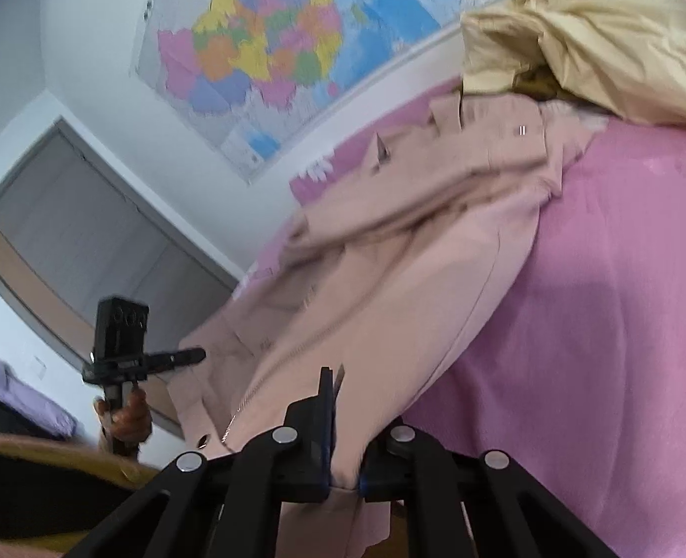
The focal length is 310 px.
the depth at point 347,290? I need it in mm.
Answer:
275
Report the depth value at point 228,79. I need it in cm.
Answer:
61.4
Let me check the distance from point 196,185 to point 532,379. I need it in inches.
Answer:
50.7
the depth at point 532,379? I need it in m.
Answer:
0.126
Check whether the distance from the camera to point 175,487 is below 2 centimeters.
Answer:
No.
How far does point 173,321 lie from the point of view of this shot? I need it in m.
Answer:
1.385
